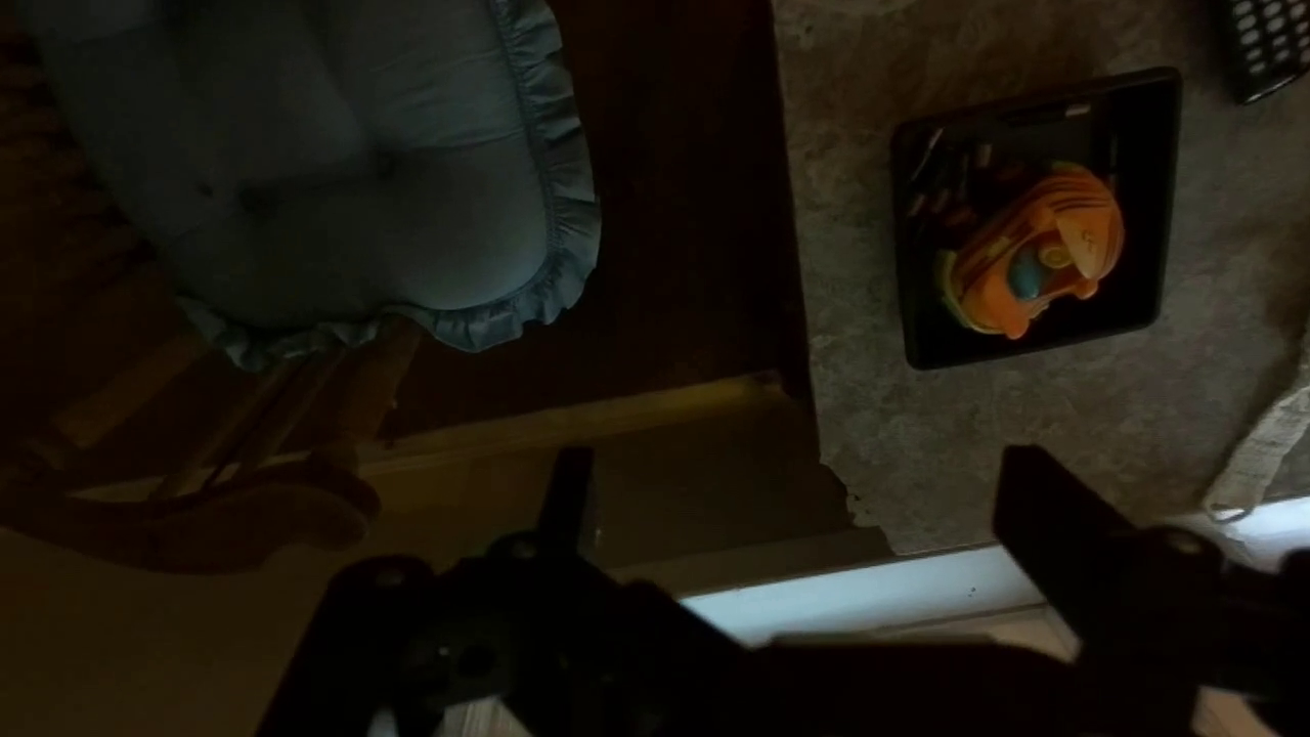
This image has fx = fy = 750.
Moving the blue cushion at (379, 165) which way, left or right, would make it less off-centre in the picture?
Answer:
right
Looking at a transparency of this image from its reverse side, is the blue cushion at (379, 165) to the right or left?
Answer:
right
